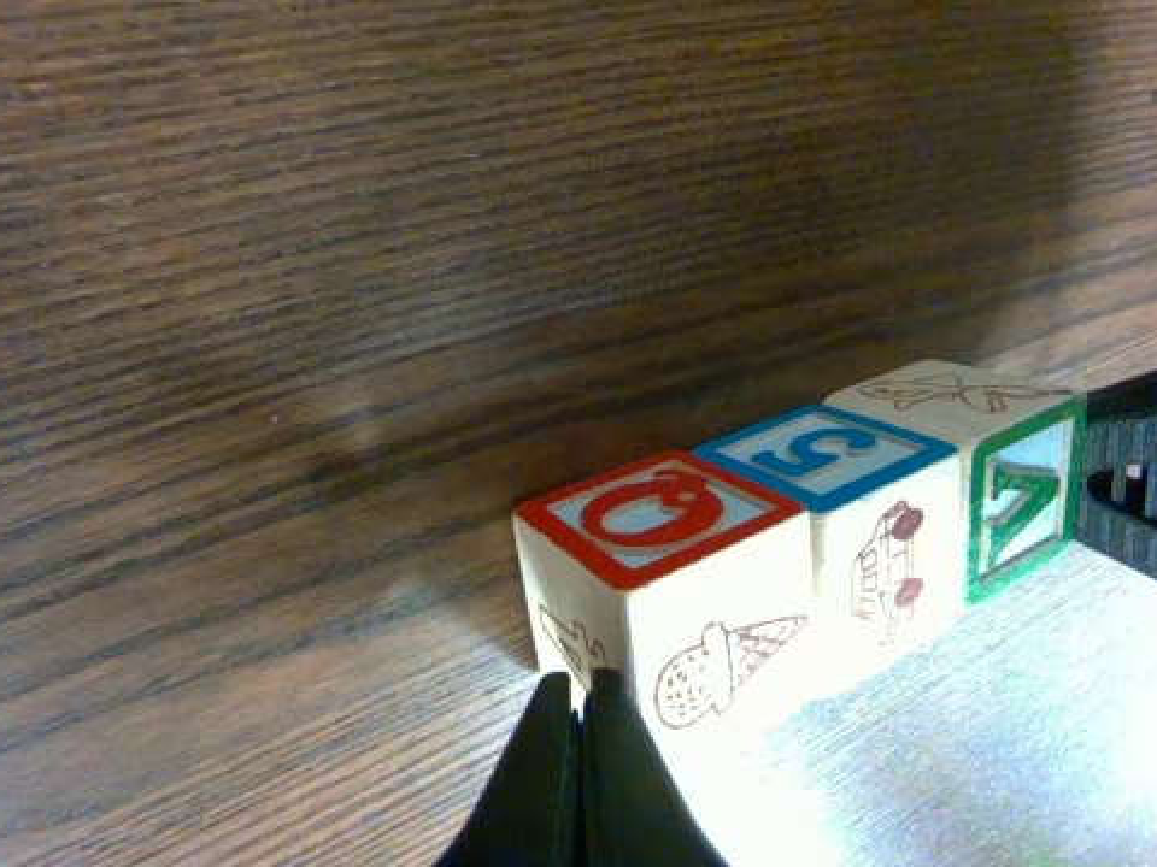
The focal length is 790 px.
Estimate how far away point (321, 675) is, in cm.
10.5
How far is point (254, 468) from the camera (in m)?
0.09
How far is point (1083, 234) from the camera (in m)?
0.17
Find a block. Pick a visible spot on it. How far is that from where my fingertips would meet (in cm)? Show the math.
Where the fingertips would meet: at (580, 711), depth ≈ 9.5 cm
Block: at (1011, 420), depth ≈ 12.1 cm
Ahead = object depth − fingertip depth = 12.1 − 9.5 = 2.6 cm
Right of the fingertips ≈ 6.7 cm
Down from the fingertips ≈ -3.6 cm
Straight-line distance = √(ahead² + right² + down²) = √(2.6² + 6.7² + (-3.6)²) = 8.0 cm
